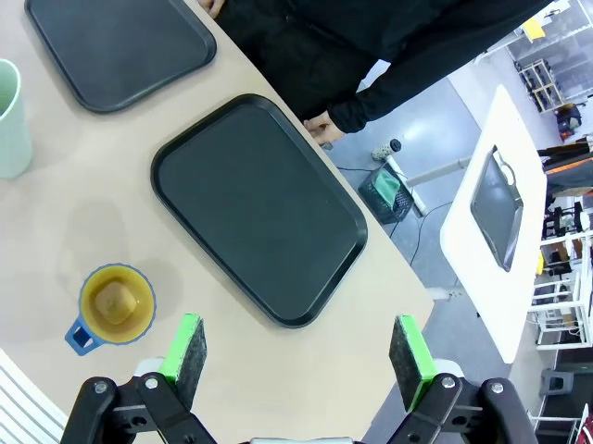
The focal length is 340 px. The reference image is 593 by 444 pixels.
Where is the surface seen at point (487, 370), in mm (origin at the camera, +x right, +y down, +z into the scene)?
(1639, 1218, 2386)

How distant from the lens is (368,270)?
2.021 feet

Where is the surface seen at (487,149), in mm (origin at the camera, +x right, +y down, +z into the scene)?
(683, -287, 1048)

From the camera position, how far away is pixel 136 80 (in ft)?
1.44

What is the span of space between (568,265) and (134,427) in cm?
466.4

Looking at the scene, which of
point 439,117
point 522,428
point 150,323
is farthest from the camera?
point 439,117

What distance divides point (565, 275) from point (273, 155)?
4214mm

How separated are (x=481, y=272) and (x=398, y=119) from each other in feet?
5.49

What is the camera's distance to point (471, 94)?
3101 millimetres

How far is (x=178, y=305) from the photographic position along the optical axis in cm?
42.4

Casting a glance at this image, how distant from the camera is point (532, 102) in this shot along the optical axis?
15.997ft

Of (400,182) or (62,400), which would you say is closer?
(62,400)

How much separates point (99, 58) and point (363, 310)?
624 millimetres

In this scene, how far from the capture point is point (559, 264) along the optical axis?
3.28 metres

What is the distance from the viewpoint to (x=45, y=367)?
310 mm

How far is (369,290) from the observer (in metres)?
0.61

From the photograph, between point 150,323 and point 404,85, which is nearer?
point 150,323

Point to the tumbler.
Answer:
(12, 117)

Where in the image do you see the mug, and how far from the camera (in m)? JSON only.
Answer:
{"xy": [112, 305], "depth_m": 0.336}
